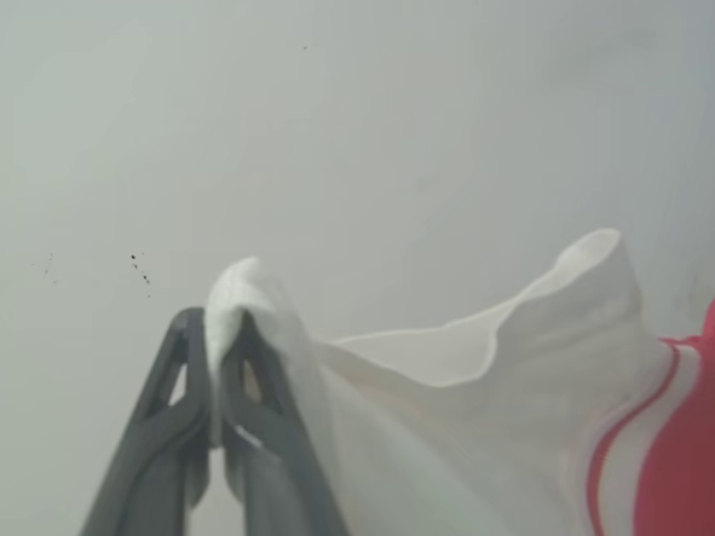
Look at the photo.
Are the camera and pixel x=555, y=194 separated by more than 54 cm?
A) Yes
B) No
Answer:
A) Yes
